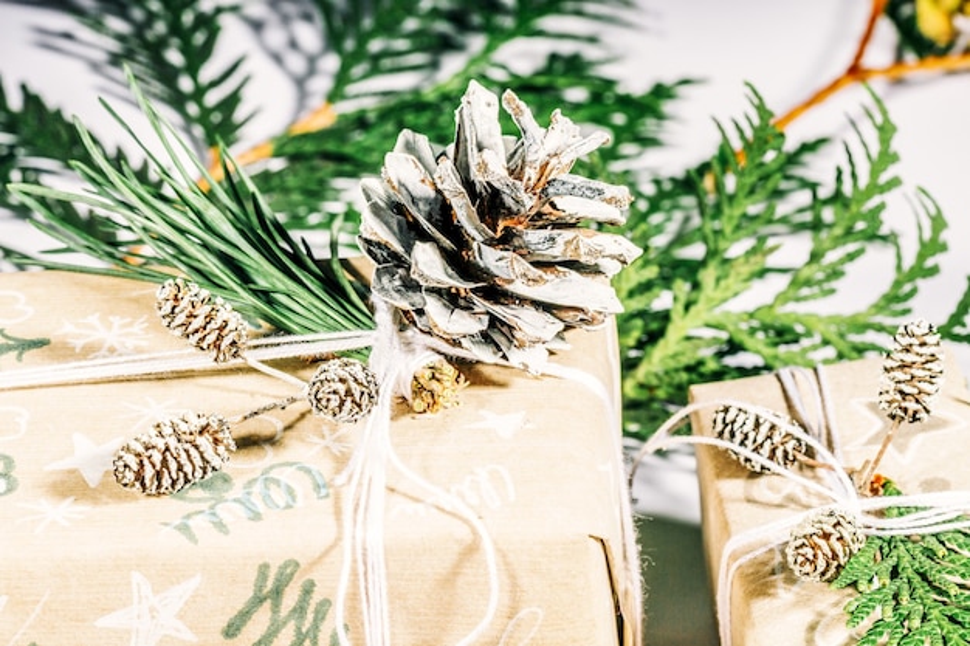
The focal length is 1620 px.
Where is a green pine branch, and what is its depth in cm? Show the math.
Pixel: (199, 234)
Edges: (13, 185), (369, 315)
Span in pixels = sqrt((369 - 13)^2 + (315 - 185)^2) = 379 px
True span ≈ 7.8 cm
Depth = focal length * true span / span in pixels = 1620 * 7.8 / 379 = 33.3 cm
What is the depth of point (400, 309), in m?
0.32
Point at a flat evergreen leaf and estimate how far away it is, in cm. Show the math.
Pixel: (747, 254)
Edges: (623, 360), (896, 161)
Span in pixels = sqrt((896 - 623)^2 + (360 - 161)^2) = 338 px
True span ≈ 8.5 cm
Depth = focal length * true span / span in pixels = 1620 * 8.5 / 338 = 40.7 cm
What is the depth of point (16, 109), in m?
0.47
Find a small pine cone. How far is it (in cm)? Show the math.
Pixel: (496, 233)
Edges: (381, 171), (620, 304)
Span in pixels = sqrt((620 - 381)^2 + (304 - 171)^2) = 274 px
True span ≈ 5.3 cm
Depth = focal length * true span / span in pixels = 1620 * 5.3 / 274 = 31.3 cm
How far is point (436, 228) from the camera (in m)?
0.31
